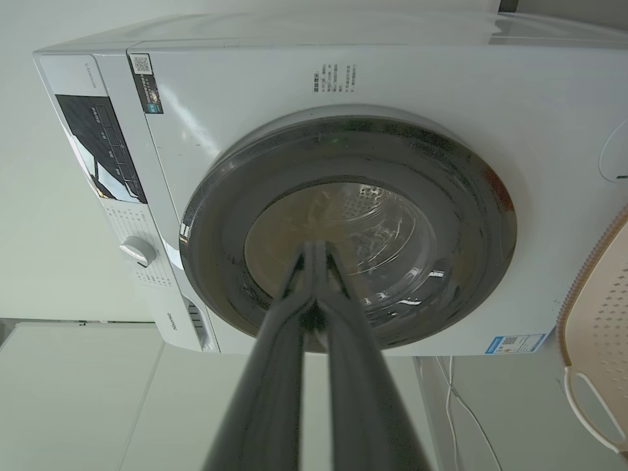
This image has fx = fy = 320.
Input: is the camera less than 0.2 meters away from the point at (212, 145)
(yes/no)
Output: No
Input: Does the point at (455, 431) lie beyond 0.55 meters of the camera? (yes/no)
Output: Yes
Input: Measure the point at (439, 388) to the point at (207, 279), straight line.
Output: ~1.265 meters
